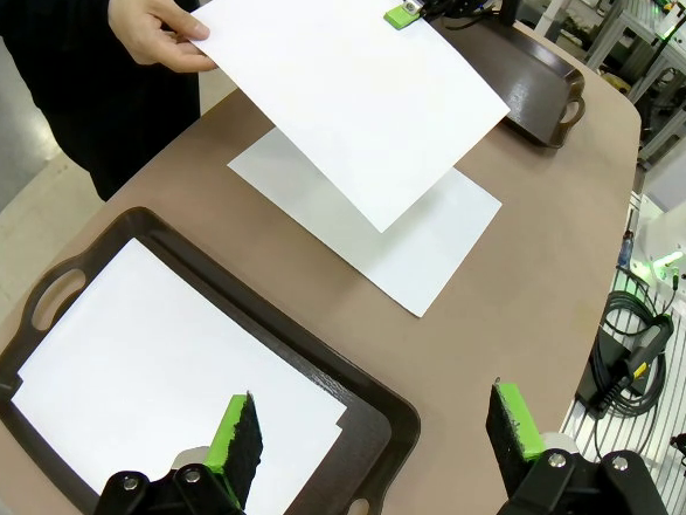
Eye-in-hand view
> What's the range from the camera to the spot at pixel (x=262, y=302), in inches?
~16.9 in
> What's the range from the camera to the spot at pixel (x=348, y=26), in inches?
~15.0 in
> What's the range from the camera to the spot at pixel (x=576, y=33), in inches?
~91.6 in
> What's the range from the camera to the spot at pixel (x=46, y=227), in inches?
~49.9 in
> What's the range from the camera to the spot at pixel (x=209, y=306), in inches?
~16.7 in
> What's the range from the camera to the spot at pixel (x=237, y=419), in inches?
~4.6 in
